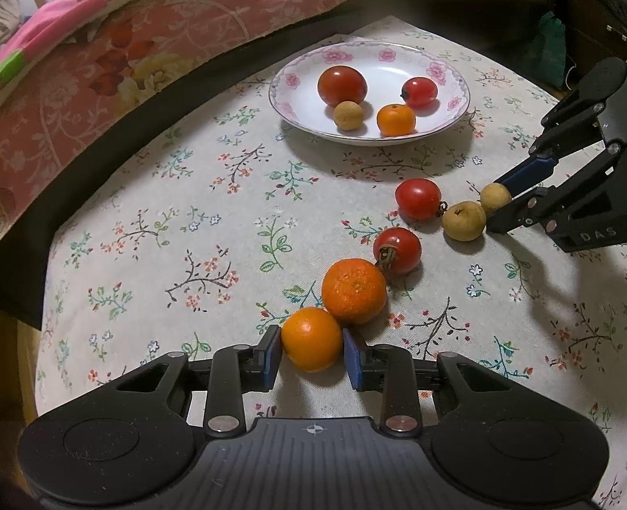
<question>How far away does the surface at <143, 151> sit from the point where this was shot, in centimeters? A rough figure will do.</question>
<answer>About 28 cm.</answer>
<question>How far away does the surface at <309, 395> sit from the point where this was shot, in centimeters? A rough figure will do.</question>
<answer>About 15 cm.</answer>
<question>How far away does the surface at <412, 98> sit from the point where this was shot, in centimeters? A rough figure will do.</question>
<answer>About 23 cm.</answer>
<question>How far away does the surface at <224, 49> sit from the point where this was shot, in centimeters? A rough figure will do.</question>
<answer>About 26 cm.</answer>
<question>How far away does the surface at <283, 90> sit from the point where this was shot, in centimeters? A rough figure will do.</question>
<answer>About 25 cm.</answer>
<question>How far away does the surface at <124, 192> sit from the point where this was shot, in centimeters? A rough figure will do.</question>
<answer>About 26 cm.</answer>
